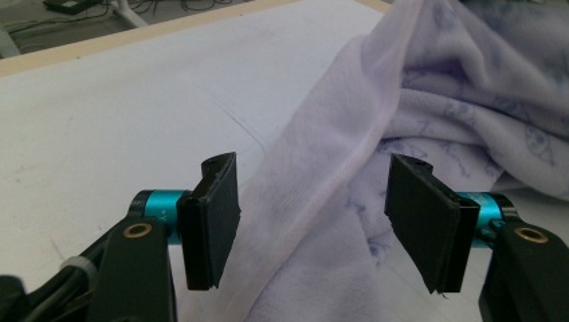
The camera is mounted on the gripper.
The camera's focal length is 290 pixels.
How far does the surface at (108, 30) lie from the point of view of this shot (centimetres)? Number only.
159.5
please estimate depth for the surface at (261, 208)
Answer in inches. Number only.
6.4
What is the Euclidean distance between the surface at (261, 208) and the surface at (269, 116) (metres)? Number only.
0.116
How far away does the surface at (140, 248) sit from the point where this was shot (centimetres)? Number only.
6.0
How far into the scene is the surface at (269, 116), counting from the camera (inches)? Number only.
10.1
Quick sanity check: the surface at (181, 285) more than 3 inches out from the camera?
yes
